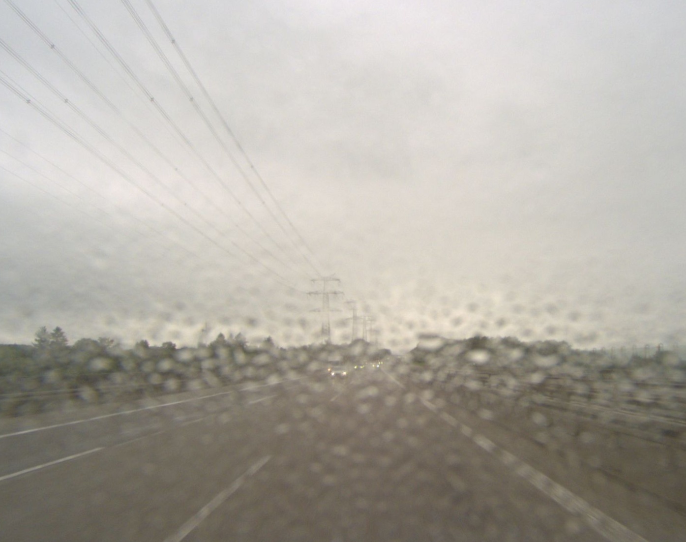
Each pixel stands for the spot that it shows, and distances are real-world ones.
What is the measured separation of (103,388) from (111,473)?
18.6 metres

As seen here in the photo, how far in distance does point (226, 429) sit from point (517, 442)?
763cm

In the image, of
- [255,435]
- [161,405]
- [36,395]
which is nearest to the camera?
[255,435]

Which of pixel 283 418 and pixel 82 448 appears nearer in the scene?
pixel 82 448

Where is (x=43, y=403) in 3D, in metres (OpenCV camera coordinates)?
(-13.83, 6.14, 20.65)

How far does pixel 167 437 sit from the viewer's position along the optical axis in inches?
418

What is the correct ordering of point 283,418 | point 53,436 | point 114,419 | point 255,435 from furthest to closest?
point 114,419
point 283,418
point 53,436
point 255,435

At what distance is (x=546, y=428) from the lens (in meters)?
9.78

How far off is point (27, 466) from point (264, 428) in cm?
539

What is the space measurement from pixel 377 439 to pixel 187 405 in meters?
13.8

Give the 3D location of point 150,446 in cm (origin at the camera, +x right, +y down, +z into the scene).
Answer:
(-424, 384, 951)

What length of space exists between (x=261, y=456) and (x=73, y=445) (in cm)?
508

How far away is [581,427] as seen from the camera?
22.8 feet

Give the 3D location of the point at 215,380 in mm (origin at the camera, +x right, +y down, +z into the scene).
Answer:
(-12188, 10548, 42551)

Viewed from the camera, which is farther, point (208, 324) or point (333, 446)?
point (208, 324)

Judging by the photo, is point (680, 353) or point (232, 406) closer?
point (232, 406)

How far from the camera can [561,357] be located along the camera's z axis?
58.7 meters

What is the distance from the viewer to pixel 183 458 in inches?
318

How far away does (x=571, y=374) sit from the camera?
54279 mm

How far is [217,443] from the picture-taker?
31.5 feet

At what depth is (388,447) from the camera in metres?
8.34

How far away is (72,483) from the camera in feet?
21.5

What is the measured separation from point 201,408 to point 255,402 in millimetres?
3172
